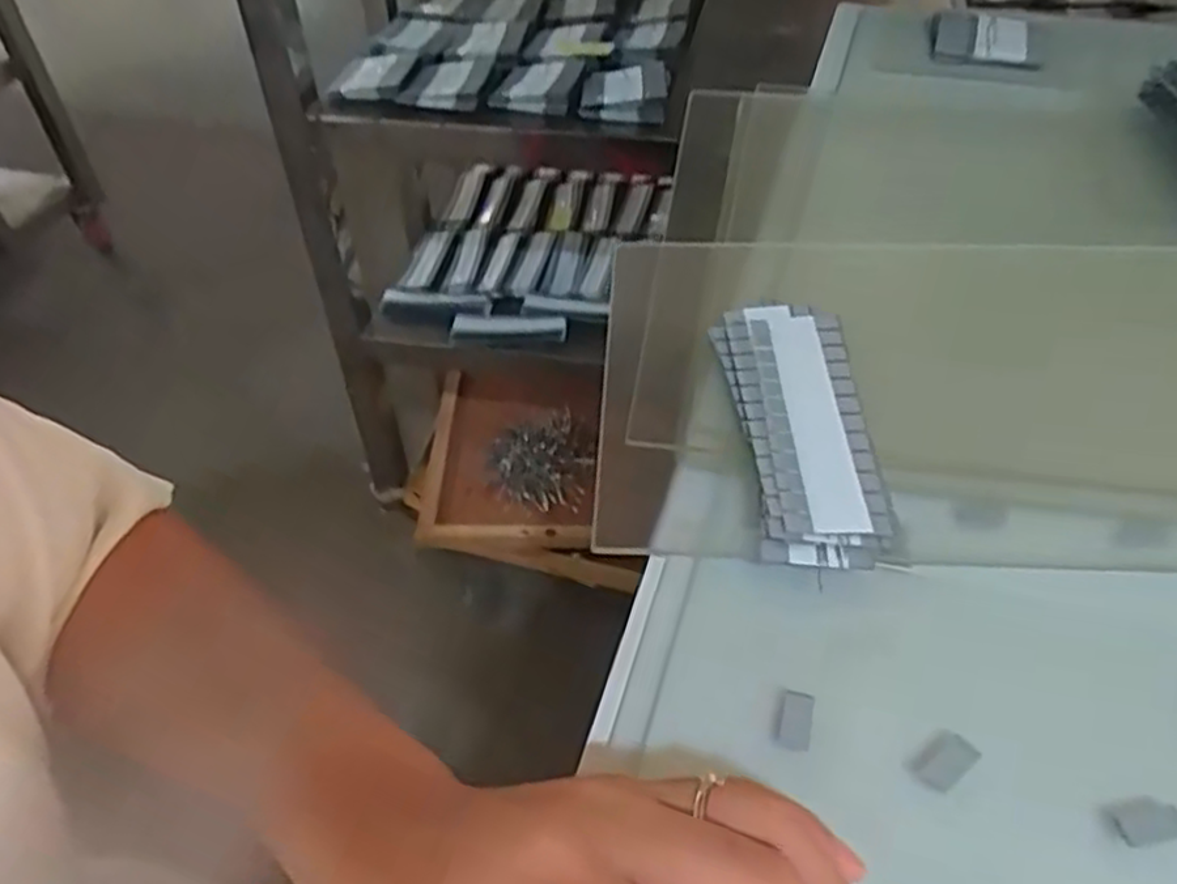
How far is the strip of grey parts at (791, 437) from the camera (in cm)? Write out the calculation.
Edges: (774, 304), (835, 569)
Physical size ≈ 11.2 cm
Apparent size = √((835 − 774)² + (569 − 304)²) = 272 px
Focal length ≈ 880 px
Distance = focal length × physical size ÷ apparent size = 880 × 11.2 ÷ 272 = 36.2 cm
